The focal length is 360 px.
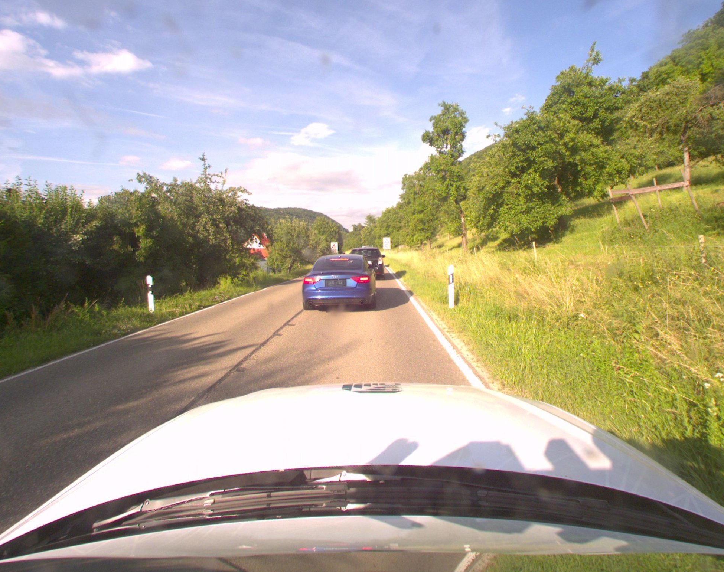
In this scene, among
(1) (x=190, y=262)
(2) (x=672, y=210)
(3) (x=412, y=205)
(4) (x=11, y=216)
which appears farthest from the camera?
(3) (x=412, y=205)

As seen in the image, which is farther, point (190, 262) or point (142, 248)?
point (190, 262)

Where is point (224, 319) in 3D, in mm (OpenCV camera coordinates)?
(-3208, 738, 8540)

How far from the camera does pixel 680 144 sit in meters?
23.6

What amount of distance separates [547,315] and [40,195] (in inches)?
542

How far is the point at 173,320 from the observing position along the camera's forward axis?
875 centimetres

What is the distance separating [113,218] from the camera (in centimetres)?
1203

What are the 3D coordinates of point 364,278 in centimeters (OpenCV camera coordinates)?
(4, -19, 835)

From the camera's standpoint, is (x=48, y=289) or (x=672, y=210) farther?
(x=672, y=210)

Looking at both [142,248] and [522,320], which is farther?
[142,248]

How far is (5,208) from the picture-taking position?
1018cm

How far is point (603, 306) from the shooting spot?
5.65 meters

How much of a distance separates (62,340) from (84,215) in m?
6.90

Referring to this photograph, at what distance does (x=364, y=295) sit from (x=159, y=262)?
336 inches

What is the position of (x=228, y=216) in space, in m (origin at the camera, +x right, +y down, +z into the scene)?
(-7.39, -3.82, 19.78)

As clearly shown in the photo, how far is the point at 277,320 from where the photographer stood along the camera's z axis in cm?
809

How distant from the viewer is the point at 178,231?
15332 mm

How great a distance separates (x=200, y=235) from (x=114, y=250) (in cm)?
667

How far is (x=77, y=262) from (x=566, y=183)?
2066 cm

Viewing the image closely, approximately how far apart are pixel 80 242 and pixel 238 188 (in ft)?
41.2

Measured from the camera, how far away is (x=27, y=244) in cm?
970

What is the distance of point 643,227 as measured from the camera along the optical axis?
36.9 ft

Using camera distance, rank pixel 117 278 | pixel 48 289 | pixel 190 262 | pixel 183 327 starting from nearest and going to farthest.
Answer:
pixel 183 327 < pixel 48 289 < pixel 117 278 < pixel 190 262
